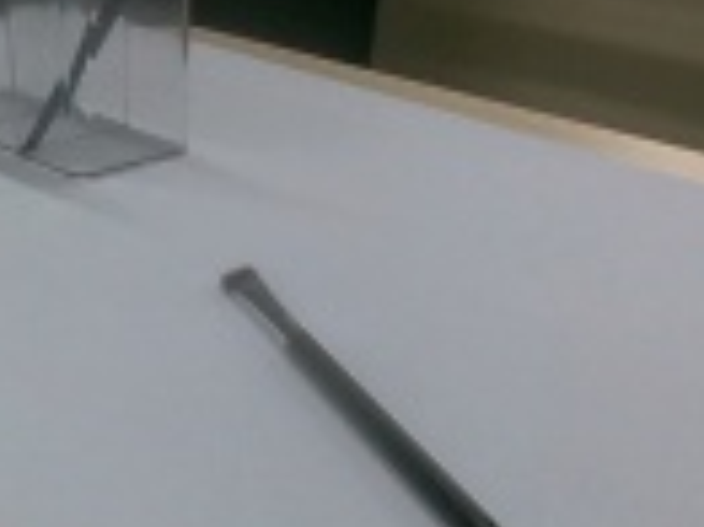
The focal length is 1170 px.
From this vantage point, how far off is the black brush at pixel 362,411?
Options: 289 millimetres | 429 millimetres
289 millimetres
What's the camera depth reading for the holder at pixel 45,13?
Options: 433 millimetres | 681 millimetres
433 millimetres
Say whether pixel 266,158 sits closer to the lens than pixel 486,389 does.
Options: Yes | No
No
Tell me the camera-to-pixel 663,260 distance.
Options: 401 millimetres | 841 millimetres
401 millimetres
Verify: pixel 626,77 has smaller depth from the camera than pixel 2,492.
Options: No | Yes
No
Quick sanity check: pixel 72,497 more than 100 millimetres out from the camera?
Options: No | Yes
Yes
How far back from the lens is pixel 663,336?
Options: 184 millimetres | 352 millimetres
352 millimetres
